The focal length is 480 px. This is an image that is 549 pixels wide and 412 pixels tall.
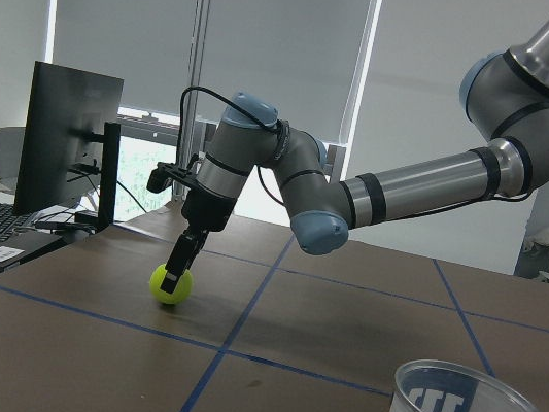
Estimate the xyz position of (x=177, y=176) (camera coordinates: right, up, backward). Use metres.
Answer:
(-0.142, 0.043, -0.696)

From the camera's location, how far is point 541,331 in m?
0.97

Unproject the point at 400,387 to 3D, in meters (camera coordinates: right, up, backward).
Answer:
(0.067, -0.098, -0.257)

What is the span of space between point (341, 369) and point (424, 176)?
302 millimetres

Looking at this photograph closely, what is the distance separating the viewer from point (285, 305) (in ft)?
2.82

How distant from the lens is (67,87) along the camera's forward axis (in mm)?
1034

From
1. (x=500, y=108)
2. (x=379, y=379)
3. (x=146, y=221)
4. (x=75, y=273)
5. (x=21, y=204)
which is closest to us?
(x=379, y=379)

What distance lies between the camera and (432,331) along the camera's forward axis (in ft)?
2.85

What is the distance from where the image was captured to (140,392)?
0.54 m

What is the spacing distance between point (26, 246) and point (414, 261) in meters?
0.96

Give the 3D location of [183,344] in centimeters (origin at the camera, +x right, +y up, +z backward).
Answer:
(-12.6, -19.2, -65.8)

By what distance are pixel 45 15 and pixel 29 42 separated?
0.651ft

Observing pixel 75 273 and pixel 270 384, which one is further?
pixel 75 273

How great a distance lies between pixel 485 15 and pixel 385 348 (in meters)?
2.08

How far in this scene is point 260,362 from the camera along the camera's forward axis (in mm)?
655

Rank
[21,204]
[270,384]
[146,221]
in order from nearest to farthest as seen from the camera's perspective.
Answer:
1. [270,384]
2. [21,204]
3. [146,221]

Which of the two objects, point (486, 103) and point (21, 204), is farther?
point (21, 204)

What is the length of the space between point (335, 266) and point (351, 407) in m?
0.56

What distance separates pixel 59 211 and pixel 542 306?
130.2cm

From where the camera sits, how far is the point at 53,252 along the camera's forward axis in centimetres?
89.1

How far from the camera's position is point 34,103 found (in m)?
0.92

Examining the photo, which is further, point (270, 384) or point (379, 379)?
point (379, 379)

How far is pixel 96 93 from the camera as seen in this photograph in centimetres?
120.5
